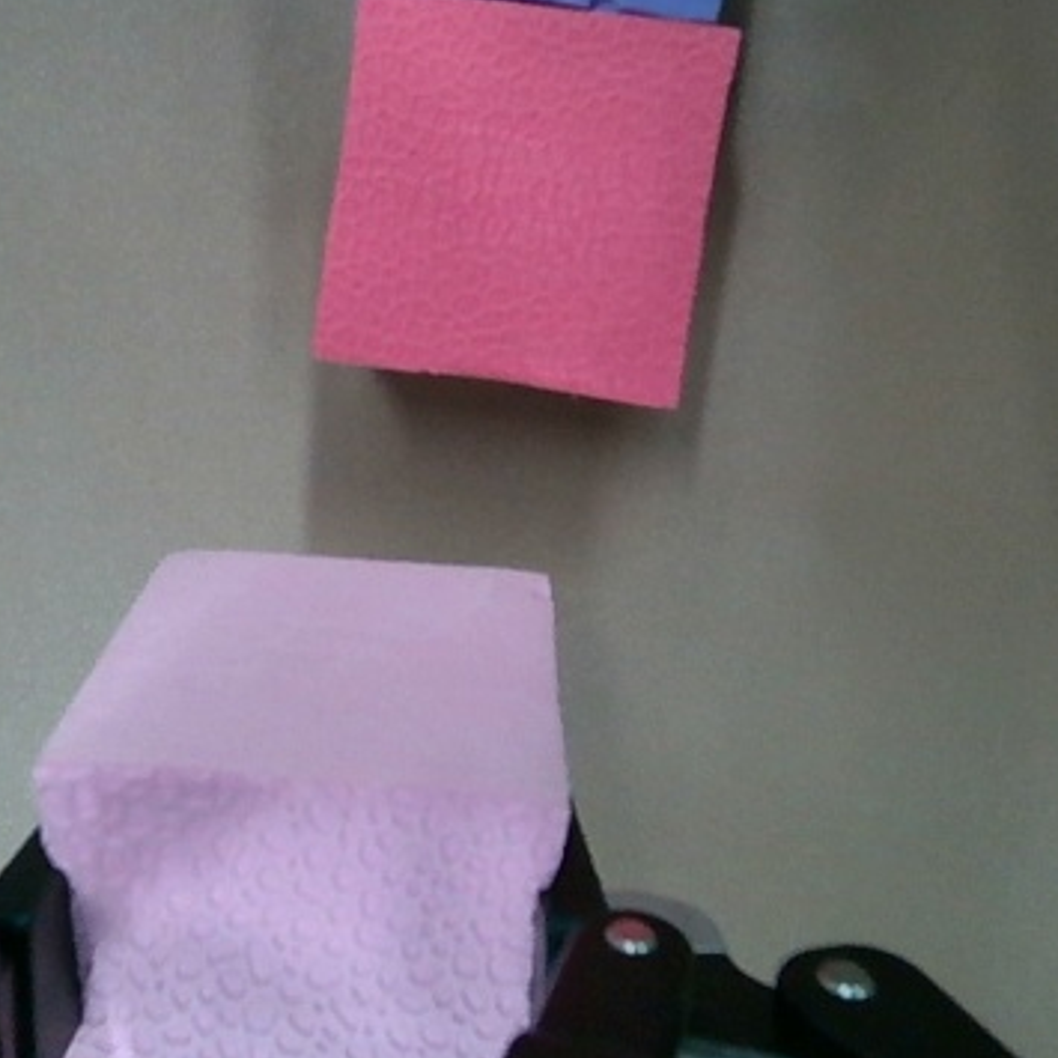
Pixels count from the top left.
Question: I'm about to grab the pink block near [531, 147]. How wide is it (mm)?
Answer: 59 millimetres

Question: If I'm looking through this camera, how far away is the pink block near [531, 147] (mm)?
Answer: 186 millimetres

